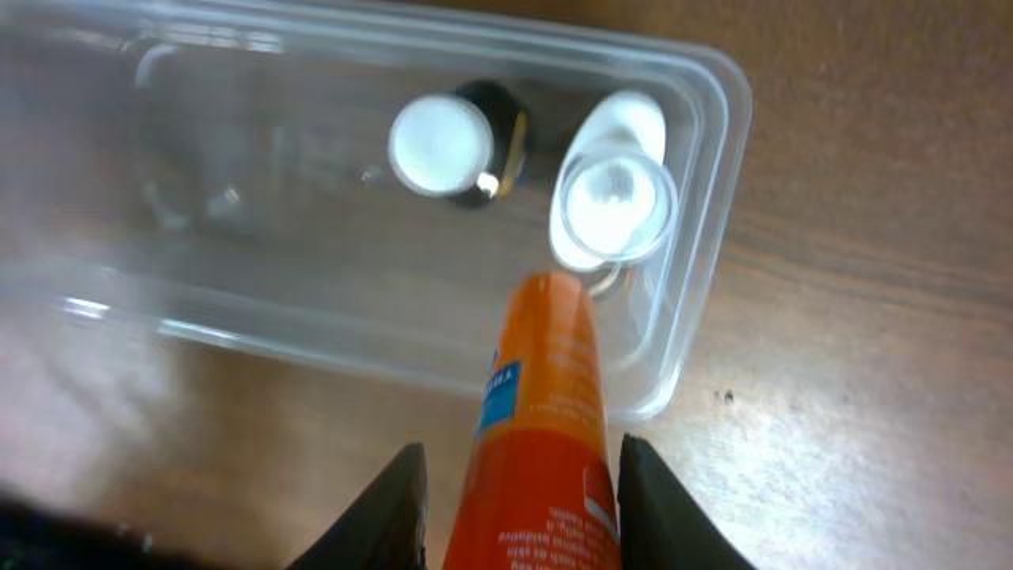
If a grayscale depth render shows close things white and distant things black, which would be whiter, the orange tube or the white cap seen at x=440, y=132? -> the orange tube
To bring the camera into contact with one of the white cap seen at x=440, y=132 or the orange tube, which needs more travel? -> the white cap
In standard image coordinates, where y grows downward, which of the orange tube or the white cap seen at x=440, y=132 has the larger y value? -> the orange tube
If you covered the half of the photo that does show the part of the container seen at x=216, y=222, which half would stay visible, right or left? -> right
